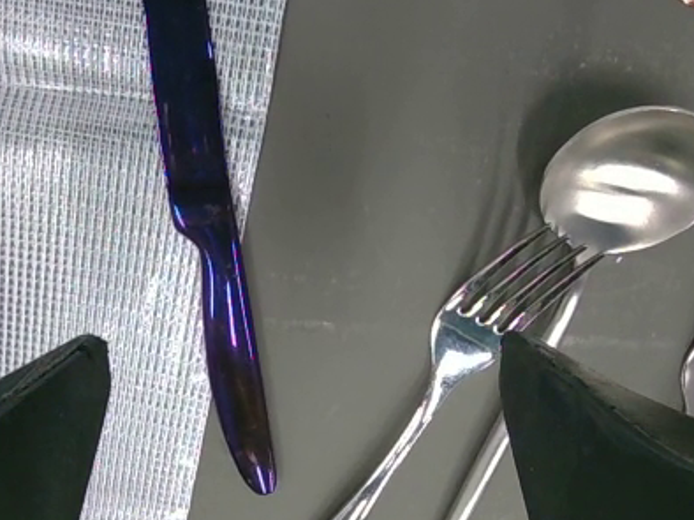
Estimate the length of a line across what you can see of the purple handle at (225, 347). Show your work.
Actual size ≈ 1.6 cm
Edges: (207, 352), (254, 342)
Size in the image = √((254 - 207)² + (352 - 342)²) = 48 px
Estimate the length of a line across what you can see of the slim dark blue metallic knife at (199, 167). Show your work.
Actual size ≈ 1.8 cm
Edges: (166, 172), (226, 163)
Size in the image = √((226 - 166)² + (172 - 163)²) = 61 px
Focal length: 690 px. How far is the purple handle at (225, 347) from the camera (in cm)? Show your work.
Distance = focal length · actual size / size in the image = 690 · 1.6 / 48 = 23.0 cm
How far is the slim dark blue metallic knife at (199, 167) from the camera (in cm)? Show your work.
Distance = focal length · actual size / size in the image = 690 · 1.8 / 61 = 20.4 cm
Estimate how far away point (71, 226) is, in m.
0.21
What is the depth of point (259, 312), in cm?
22.5
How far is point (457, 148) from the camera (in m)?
0.20
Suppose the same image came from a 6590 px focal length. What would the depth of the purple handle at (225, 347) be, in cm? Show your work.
Distance = focal length · actual size / size in the image = 6590 · 1.6 / 48 = 219.7 cm
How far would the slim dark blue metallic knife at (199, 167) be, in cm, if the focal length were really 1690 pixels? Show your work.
Distance = focal length · actual size / size in the image = 1690 · 1.8 / 61 = 49.9 cm
